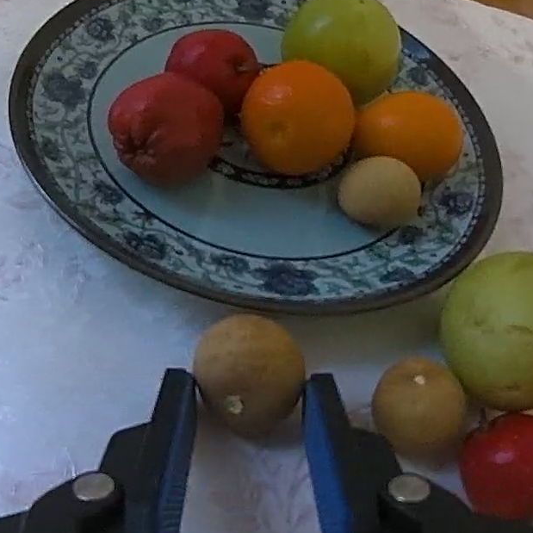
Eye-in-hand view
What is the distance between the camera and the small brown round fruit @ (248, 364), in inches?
Around 4.5in.

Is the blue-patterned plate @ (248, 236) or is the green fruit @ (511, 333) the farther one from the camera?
I think the blue-patterned plate.

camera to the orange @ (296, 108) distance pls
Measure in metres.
The camera is 0.149m from the orange @ (296, 108).

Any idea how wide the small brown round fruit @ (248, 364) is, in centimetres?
Approximately 2.7cm.

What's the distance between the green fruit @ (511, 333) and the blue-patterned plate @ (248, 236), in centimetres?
roughly 7.8cm

